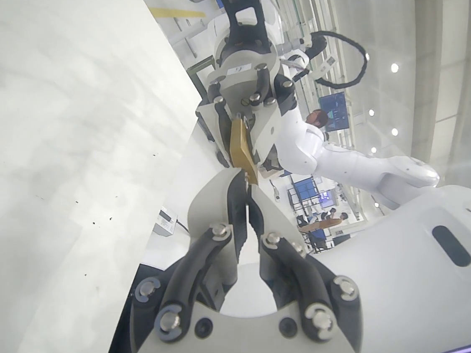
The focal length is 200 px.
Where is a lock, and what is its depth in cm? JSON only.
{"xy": [238, 147], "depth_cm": 12.4}
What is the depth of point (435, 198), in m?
0.34
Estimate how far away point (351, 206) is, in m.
5.31
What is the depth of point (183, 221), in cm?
134.6
